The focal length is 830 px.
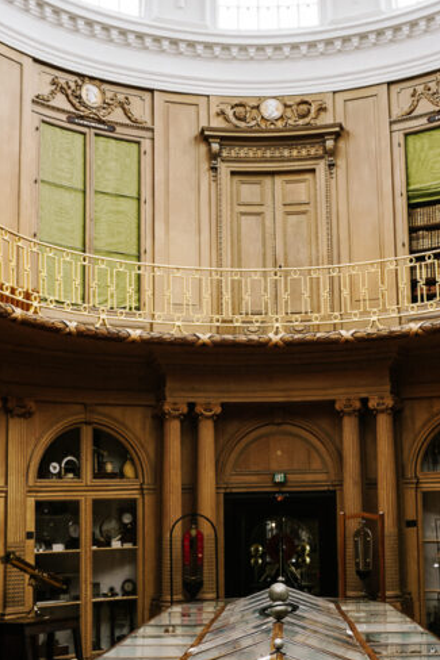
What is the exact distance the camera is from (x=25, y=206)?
11.0m

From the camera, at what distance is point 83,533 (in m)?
10.3

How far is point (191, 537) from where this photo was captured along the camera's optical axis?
9.98 metres

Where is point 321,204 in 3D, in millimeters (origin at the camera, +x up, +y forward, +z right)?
(1751, 11882, 1453)

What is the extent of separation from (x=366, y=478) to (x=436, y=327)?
7.49 ft

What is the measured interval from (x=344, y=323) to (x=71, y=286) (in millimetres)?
3656

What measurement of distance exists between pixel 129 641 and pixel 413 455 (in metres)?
6.10

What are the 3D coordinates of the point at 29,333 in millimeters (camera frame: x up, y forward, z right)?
(-61, 9443, -2117)

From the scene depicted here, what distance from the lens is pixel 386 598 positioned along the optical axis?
383 inches

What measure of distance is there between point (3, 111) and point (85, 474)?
187 inches

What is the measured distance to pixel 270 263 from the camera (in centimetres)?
1186

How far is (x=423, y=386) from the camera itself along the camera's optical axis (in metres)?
10.6

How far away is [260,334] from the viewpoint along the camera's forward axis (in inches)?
432

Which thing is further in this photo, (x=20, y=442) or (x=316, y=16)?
(x=316, y=16)

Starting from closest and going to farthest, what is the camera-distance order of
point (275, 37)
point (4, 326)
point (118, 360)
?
point (4, 326), point (118, 360), point (275, 37)

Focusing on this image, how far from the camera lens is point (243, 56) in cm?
1248

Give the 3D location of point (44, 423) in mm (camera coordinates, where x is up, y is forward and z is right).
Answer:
(-1188, 10386, -2175)

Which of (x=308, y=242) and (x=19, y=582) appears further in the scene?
(x=308, y=242)

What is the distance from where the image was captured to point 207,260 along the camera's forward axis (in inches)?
464

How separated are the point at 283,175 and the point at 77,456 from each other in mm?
4928

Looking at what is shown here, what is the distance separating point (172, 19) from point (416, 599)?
9236mm

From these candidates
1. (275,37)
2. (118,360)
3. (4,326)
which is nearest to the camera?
(4,326)
